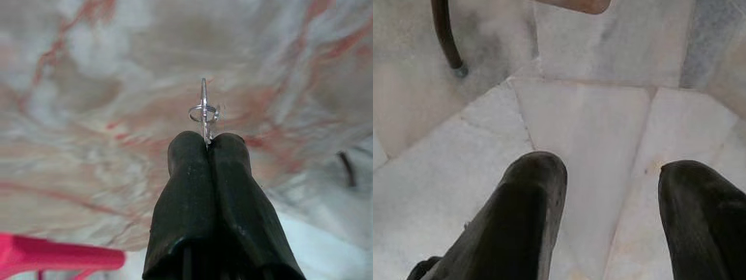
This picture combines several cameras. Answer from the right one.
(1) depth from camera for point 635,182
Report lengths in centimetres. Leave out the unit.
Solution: 65.2
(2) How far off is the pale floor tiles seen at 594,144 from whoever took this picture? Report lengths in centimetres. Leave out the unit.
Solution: 65.3
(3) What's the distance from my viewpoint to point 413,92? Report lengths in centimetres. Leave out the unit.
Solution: 65.3
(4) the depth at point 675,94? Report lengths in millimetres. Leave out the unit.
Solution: 657
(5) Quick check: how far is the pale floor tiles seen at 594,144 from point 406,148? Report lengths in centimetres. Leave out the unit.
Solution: 30.8
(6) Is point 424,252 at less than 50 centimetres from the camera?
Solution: No
